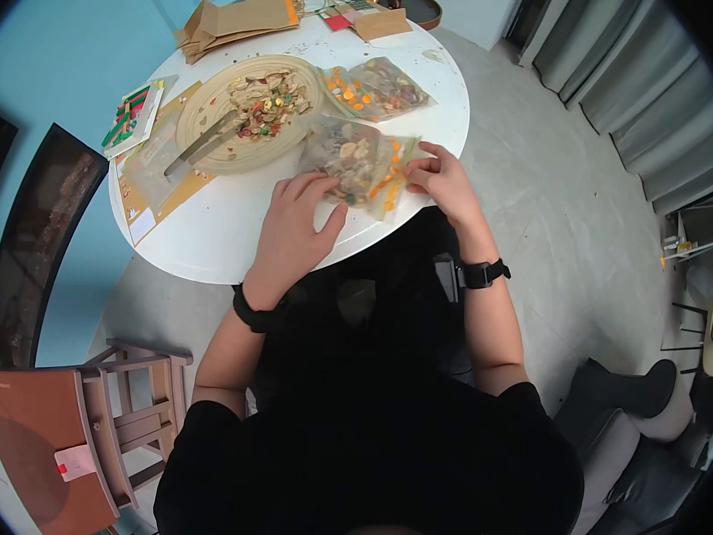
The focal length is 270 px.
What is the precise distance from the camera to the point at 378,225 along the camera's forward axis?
0.41m

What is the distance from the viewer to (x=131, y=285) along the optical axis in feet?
3.27

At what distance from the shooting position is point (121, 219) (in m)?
0.42

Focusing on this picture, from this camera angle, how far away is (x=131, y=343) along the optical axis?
969 mm

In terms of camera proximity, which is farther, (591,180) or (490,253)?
(591,180)

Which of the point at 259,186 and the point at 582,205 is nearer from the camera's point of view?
the point at 259,186

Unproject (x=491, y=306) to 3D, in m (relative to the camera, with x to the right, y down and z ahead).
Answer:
(0.186, 0.053, 0.341)

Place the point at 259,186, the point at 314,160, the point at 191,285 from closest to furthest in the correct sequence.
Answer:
the point at 314,160 → the point at 259,186 → the point at 191,285

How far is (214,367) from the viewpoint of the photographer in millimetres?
322

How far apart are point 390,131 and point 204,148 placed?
335mm

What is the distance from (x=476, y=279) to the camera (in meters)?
0.35

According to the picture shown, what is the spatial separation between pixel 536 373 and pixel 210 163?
1.37 m

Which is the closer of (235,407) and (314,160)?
(235,407)

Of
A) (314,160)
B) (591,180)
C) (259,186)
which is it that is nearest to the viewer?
(314,160)

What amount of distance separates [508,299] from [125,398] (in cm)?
158.0

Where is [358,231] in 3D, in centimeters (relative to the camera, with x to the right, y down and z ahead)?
(0.3, -5.5, 41.0)

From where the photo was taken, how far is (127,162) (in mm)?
439

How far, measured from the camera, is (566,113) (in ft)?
3.67

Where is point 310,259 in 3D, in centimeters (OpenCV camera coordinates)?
(-5.2, -0.9, 30.8)

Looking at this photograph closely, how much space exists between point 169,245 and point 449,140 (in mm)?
542

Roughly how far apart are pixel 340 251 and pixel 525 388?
1111mm

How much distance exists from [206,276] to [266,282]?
7.06 inches

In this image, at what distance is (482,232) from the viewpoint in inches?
12.90
